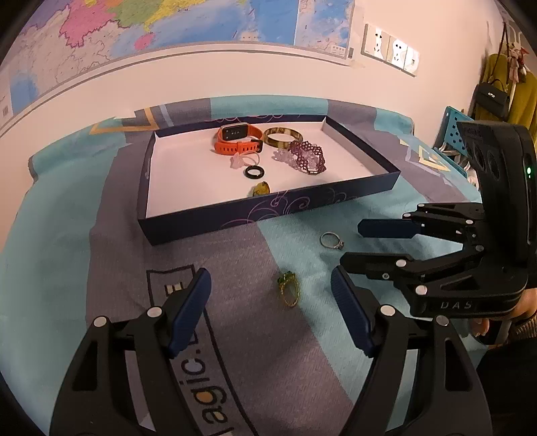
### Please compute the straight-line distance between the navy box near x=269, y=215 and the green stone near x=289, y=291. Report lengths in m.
0.072

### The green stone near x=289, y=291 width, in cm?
1.6

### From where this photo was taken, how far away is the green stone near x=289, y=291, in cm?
14.3

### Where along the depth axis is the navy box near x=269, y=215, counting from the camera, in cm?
18.6

